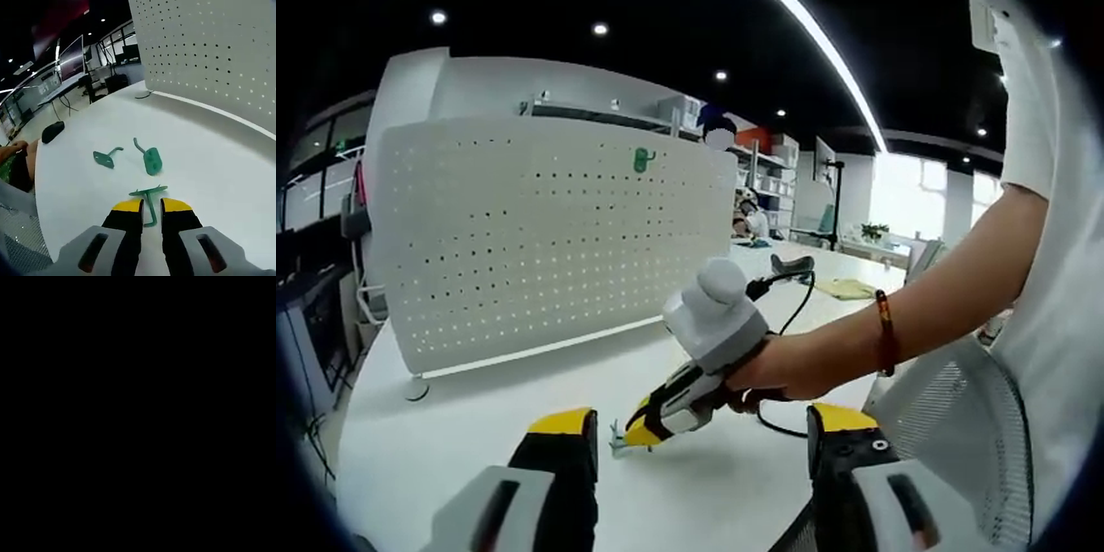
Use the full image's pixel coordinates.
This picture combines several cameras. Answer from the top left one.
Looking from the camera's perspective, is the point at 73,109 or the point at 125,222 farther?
the point at 73,109

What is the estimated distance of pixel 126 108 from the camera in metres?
0.337

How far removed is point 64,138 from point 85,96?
13.603 ft

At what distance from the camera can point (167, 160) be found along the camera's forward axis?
170 mm

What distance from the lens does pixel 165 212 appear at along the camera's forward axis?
77 mm

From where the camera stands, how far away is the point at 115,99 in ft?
1.380

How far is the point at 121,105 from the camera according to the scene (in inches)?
14.38

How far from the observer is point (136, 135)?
230 mm

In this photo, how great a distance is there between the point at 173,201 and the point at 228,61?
24.9cm

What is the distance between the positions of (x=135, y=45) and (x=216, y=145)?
2.966 metres

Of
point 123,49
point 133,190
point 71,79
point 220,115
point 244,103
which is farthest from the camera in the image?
point 123,49

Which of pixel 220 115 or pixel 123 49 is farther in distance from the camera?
pixel 123 49

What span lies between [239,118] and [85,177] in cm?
32.9

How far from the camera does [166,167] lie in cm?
16.0

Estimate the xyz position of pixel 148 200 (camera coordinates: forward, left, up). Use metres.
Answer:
(0.126, -0.011, -0.071)

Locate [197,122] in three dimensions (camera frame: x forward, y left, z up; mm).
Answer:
(220, -119, 33)

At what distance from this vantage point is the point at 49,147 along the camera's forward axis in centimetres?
28.9
